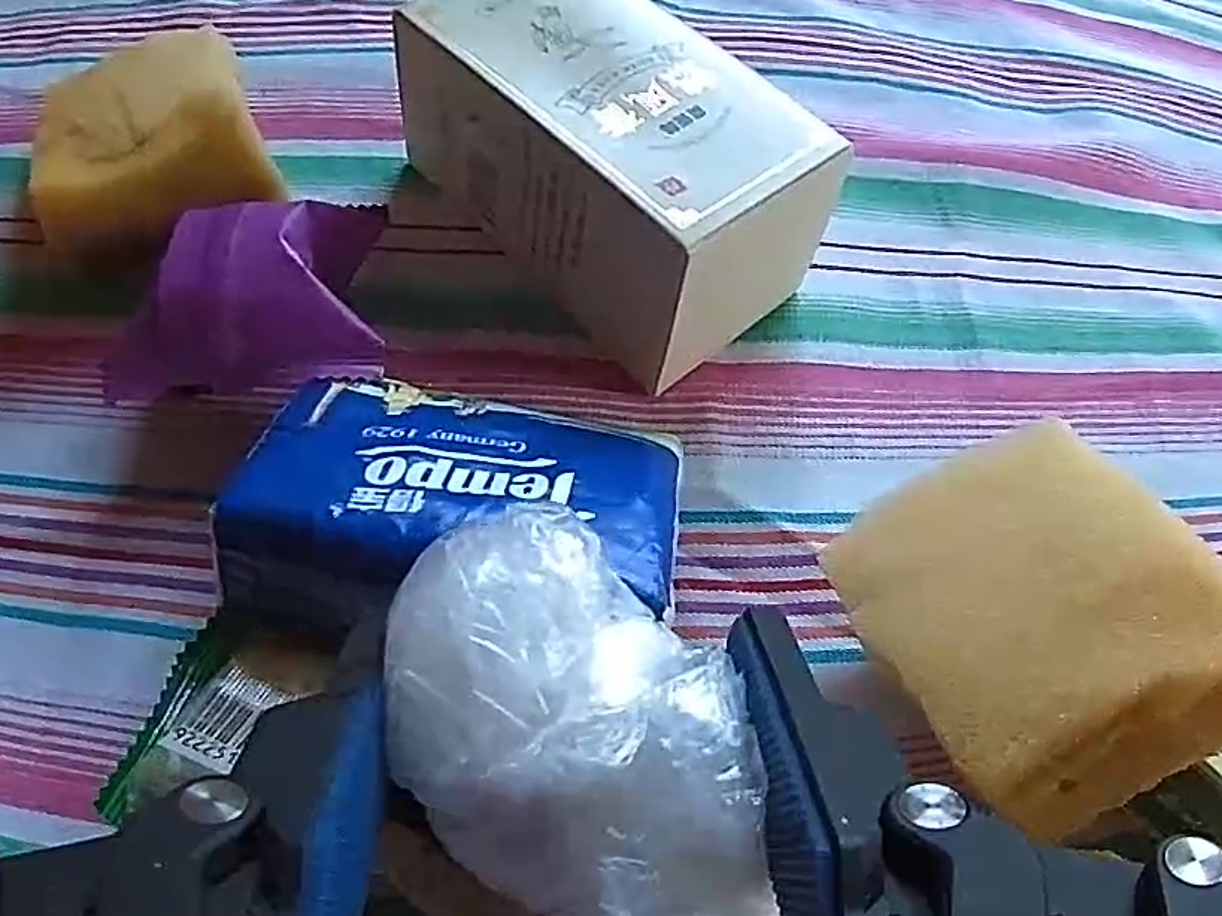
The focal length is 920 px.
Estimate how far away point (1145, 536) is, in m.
0.124
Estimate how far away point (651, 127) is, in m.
0.180
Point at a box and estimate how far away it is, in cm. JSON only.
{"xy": [628, 160], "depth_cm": 17.4}
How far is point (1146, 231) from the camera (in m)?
0.248
